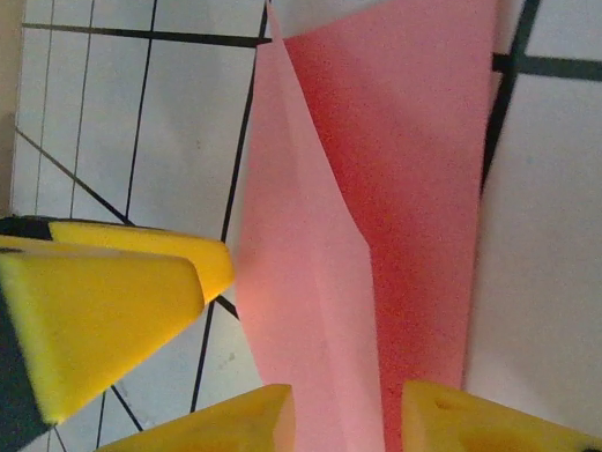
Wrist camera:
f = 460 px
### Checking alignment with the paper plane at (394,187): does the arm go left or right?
Right

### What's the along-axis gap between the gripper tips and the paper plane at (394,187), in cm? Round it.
5 centimetres

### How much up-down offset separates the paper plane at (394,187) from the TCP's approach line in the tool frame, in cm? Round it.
Up 3 centimetres

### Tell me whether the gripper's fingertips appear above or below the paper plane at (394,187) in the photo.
Below

